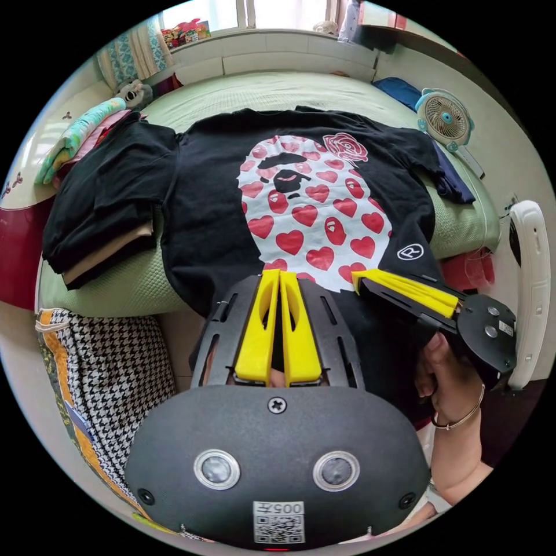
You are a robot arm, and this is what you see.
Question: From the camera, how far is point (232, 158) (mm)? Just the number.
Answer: 349

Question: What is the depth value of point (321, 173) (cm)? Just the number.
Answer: 33.7

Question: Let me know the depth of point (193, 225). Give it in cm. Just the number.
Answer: 30.9

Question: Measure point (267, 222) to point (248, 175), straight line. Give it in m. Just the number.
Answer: 0.146

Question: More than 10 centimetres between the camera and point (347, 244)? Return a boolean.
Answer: True

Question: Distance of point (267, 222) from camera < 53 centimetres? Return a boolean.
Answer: True

